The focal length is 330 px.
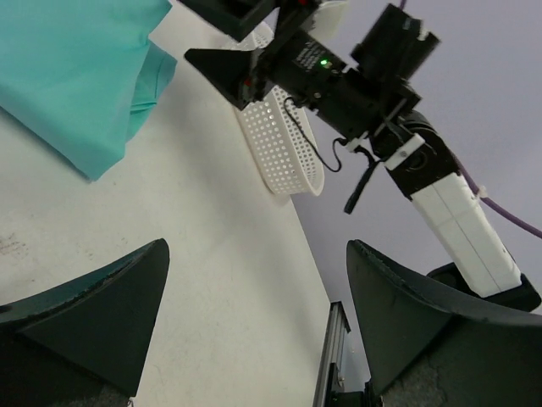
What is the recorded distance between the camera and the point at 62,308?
0.076 metres

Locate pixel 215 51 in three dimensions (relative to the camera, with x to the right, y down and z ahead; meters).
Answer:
(-0.060, -0.175, 0.372)

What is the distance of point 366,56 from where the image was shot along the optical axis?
288mm

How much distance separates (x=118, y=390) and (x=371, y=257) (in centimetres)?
9.2

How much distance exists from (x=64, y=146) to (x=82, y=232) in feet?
0.214

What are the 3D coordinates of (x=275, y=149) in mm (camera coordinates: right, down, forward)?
(12, -105, 607)

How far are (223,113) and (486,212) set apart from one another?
600 mm

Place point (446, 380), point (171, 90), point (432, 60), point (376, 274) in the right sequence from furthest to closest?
point (432, 60) > point (171, 90) > point (376, 274) > point (446, 380)

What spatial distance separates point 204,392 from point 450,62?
2.448ft

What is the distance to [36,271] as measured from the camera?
8.42 inches

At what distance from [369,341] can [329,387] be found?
2.005 feet

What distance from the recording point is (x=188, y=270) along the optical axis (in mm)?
359

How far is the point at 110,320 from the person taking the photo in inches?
3.75

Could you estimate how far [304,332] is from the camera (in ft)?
2.062

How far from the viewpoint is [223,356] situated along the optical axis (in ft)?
1.221

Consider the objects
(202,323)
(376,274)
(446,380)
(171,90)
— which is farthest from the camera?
(171,90)

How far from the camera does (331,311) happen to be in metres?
0.905

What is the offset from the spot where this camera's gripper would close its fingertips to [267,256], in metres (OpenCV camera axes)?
(0.001, 0.066, 0.417)

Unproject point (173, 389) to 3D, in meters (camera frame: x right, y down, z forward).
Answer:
(-0.085, 0.161, 0.292)

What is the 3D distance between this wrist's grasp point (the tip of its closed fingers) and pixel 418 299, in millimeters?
81

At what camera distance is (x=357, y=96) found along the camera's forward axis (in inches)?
11.90

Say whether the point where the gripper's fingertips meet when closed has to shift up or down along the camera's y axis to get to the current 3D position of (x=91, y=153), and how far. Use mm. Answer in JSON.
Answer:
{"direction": "up", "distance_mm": 57}

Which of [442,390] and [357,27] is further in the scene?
[357,27]

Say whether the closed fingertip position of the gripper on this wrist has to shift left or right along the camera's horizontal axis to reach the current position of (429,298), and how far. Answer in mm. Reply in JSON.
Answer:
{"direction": "right", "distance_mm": 44}

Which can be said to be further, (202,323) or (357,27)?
(357,27)

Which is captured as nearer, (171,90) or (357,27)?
(171,90)

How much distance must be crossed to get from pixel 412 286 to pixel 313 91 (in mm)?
257
